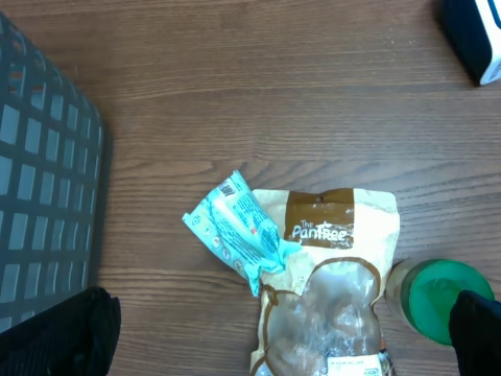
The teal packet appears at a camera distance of 33.5 centimeters.
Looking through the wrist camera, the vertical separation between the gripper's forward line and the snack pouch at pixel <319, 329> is 18.2 centimeters down.
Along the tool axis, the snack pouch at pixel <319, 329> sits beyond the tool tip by 15.3 centimeters.
